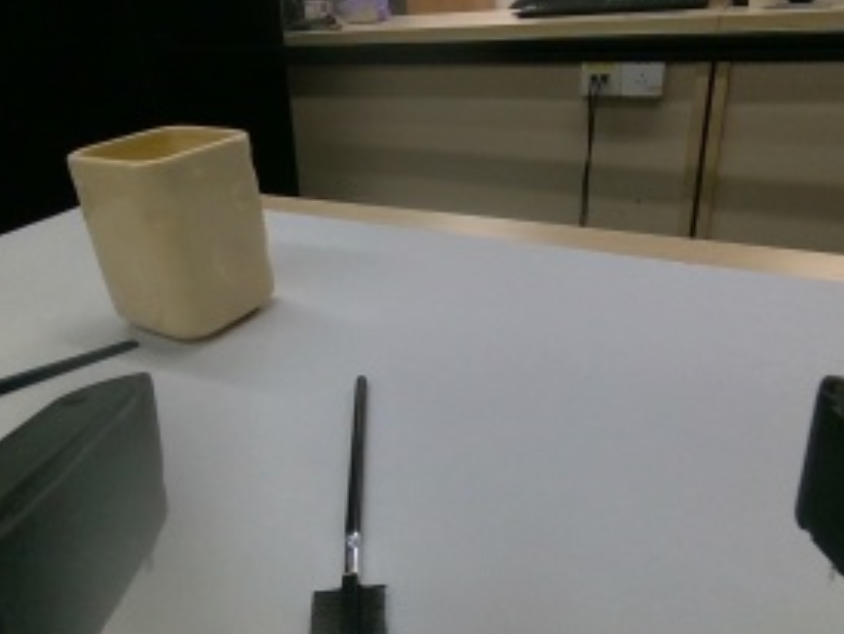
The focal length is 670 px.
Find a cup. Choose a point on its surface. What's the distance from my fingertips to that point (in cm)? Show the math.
Where the fingertips would meet: pixel (470, 391), depth ≈ 11.2 cm
Cup: pixel (167, 192), depth ≈ 35.4 cm
Forward = object depth − fingertip depth = 35.4 − 11.2 = 24.2 cm
Right of the fingertips ≈ -14.1 cm
Down from the fingertips ≈ -9.1 cm
Straight-line distance = √(forward² + right² + down²) = √(24.2² + (-14.1)² + (-9.1)²) = 29.4 cm
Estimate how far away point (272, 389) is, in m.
0.351
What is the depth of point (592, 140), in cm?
146.1
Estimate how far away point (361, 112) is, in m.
1.637
